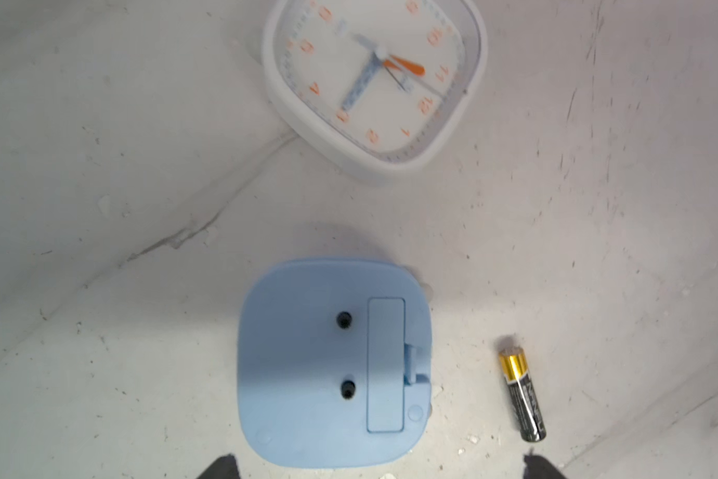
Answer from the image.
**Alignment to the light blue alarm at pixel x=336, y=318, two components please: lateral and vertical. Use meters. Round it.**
Left 0.02 m / up 0.00 m

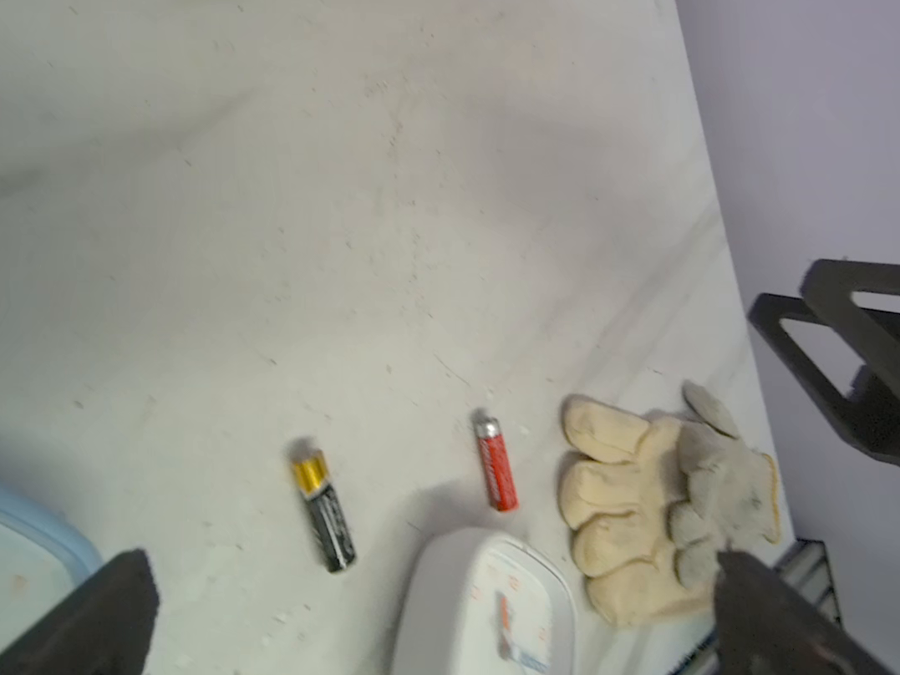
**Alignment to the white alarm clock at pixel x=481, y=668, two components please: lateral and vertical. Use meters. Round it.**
Right 0.02 m / down 0.18 m

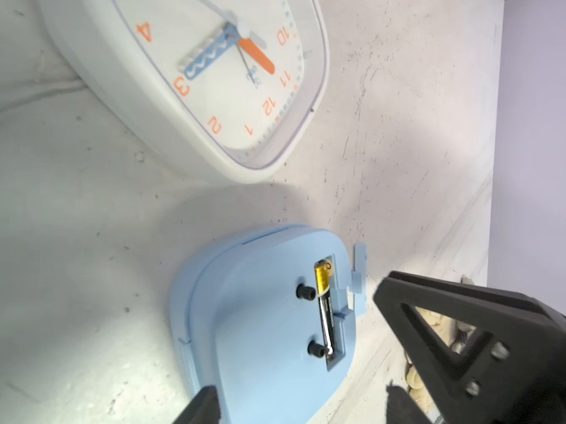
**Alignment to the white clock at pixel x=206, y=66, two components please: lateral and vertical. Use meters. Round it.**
Left 0.04 m / up 0.09 m

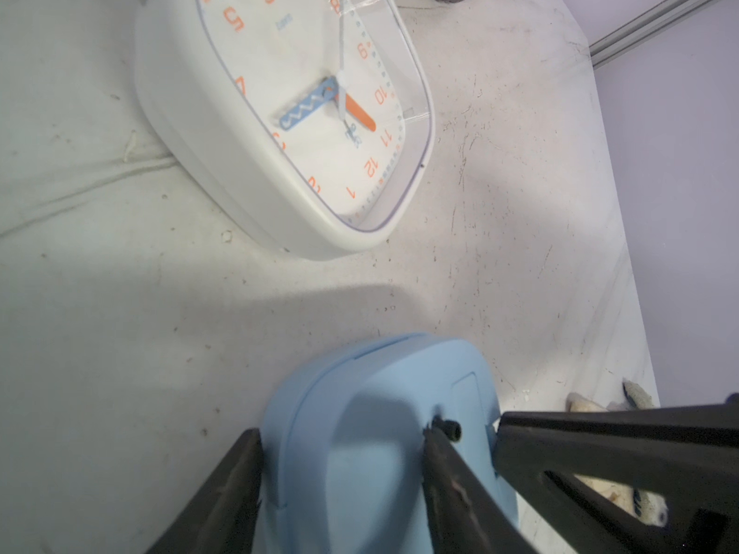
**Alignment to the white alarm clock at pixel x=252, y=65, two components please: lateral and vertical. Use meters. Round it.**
Left 0.03 m / up 0.10 m

